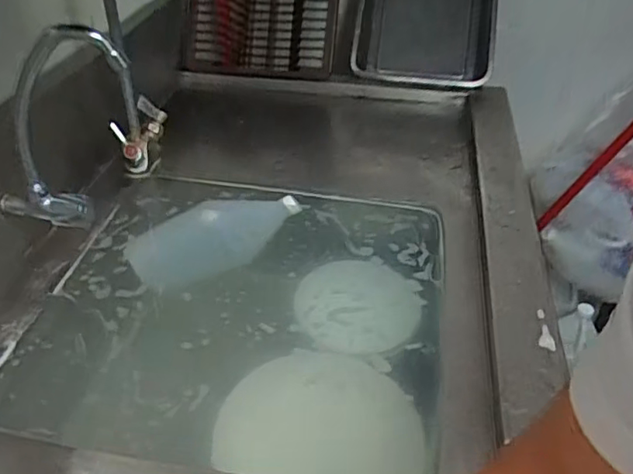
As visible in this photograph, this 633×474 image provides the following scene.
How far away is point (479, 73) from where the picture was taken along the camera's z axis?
4.310ft

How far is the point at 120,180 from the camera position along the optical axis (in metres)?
0.931

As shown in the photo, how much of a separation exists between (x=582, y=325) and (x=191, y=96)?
3.733 ft

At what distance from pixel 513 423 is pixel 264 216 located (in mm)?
478

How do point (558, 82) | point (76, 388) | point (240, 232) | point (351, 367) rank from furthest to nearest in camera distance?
point (558, 82), point (240, 232), point (351, 367), point (76, 388)

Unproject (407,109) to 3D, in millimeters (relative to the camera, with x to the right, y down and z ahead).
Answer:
(193, -270, 1254)

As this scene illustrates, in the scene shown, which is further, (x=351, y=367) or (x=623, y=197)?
(x=623, y=197)

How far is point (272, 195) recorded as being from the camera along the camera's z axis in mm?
937

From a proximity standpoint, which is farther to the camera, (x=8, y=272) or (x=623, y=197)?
(x=623, y=197)

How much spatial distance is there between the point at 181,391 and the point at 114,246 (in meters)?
0.286

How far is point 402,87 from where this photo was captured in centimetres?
125.5

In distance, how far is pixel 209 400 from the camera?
61.1 centimetres

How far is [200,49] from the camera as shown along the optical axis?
53.92 inches

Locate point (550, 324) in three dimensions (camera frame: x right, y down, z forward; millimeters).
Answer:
(265, 99, 674)

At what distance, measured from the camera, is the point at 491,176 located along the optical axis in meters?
0.949

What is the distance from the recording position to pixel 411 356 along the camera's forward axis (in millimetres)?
667

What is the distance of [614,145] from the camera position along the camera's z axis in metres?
1.294

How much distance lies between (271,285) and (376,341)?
0.504 ft

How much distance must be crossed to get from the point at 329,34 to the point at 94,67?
2.076ft

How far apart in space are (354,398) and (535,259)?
31.1cm

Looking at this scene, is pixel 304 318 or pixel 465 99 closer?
pixel 304 318

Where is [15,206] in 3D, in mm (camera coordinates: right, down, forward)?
(-368, -38, 716)

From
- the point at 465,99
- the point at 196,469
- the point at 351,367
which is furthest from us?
the point at 465,99
